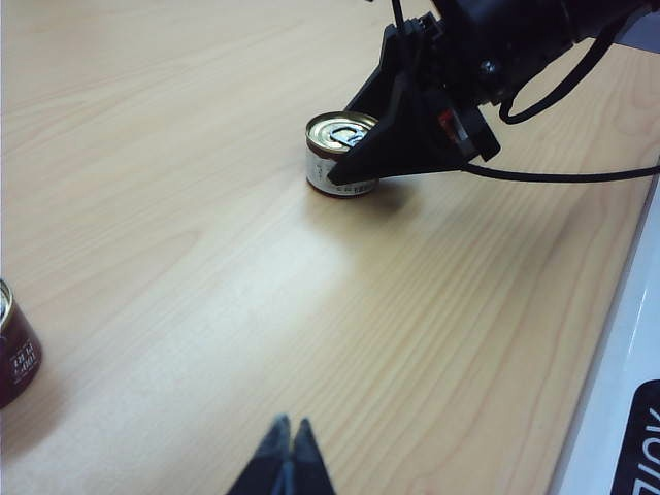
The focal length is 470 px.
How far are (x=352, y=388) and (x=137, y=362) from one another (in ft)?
0.330

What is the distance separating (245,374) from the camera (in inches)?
8.54

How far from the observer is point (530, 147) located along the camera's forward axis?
0.390 m

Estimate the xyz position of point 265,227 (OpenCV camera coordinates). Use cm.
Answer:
(-4.6, -1.4, 29.7)

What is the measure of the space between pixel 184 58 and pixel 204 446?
1.418 feet

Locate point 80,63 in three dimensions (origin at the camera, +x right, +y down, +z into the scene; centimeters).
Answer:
(-26.2, -18.8, 47.8)

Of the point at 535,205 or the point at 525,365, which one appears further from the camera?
the point at 535,205

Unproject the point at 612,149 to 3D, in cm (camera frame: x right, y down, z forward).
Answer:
(23.0, -8.4, 39.6)

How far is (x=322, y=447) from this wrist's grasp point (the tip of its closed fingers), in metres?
0.108

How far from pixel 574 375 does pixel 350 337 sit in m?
0.109

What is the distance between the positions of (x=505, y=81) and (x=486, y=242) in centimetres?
9.6

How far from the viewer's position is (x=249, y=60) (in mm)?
503

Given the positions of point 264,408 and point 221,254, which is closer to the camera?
point 264,408

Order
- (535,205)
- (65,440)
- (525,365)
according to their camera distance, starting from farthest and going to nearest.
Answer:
(535,205) > (525,365) > (65,440)

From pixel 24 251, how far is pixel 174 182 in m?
0.101

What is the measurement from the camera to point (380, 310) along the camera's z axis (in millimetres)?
250

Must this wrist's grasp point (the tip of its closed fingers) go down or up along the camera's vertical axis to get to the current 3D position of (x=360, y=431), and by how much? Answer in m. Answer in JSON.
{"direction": "down", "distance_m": 0.040}

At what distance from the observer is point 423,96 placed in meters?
0.249

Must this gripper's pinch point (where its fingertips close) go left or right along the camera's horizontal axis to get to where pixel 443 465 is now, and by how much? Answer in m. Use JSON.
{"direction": "right", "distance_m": 0.052}

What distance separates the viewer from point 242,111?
1.364 ft

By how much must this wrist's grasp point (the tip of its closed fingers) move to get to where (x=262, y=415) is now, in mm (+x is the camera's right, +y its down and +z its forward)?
(-24, 34, 108)

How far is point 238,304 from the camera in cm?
24.8

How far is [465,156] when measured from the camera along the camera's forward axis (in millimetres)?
245

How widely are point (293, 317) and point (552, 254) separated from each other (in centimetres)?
16.6

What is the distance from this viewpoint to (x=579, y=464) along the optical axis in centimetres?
19.2

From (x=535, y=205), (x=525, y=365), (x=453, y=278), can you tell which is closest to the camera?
(x=525, y=365)

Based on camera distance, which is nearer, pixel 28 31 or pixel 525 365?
pixel 525 365
